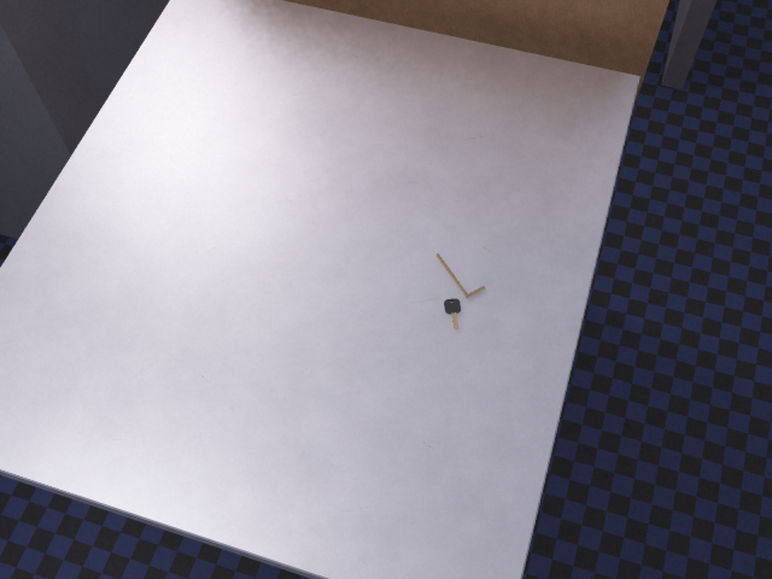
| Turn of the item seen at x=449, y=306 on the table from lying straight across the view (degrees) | 85 |
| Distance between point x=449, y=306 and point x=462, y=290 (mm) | 32 |
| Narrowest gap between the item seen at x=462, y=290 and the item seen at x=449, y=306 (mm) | 11 |
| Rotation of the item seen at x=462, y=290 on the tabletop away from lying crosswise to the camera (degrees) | 60 |
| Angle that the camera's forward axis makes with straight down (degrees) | 30 |
